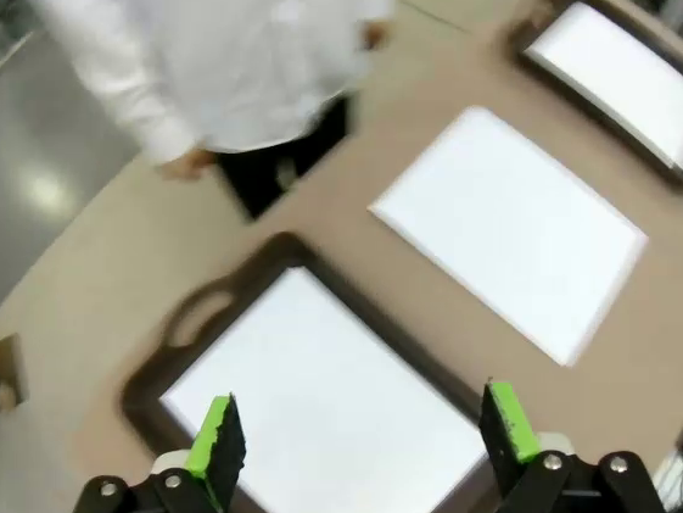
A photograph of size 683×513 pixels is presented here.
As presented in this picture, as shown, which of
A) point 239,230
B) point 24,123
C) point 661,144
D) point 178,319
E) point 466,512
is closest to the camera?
point 466,512

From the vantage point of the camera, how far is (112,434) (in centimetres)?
44.9

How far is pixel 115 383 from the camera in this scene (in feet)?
1.538

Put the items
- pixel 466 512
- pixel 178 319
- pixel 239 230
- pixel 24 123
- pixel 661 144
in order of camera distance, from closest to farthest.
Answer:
pixel 466 512 < pixel 178 319 < pixel 661 144 < pixel 239 230 < pixel 24 123

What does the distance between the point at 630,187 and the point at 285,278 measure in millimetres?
480

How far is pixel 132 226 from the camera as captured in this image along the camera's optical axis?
147.7 centimetres

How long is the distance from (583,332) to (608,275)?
8.2cm

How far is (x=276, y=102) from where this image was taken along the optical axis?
24.87 inches

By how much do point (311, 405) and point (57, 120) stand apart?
193.4 cm

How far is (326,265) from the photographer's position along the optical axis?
47.5cm

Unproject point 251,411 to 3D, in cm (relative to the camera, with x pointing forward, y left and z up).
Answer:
(44.8, 9.7, -16.7)

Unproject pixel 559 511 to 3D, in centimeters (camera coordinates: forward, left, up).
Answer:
(8.5, -5.3, -6.1)

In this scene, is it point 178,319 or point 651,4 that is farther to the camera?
point 651,4

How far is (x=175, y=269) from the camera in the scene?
1411 millimetres

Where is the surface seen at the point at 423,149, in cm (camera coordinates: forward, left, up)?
(54.5, -10.4, 13.6)

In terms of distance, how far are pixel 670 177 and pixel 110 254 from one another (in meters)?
1.617

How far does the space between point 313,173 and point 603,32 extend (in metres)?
0.568

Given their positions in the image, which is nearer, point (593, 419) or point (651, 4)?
point (593, 419)

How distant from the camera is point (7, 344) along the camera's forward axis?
52.95 inches

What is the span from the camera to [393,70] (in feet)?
5.438

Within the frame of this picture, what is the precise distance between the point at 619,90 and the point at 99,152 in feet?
5.817

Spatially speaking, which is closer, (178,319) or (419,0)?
(178,319)

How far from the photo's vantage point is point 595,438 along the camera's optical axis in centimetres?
42.1
